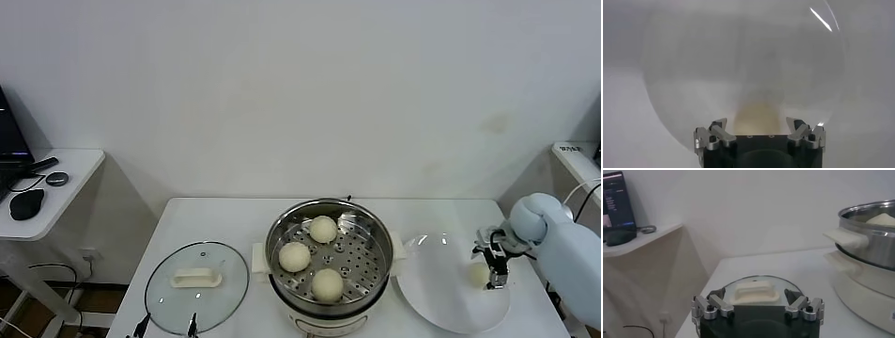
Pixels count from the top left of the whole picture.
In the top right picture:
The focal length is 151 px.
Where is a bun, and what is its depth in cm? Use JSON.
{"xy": [758, 118], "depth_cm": 25.5}
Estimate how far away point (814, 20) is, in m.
0.238
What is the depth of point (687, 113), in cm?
23.8
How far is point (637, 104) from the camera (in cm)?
23.1
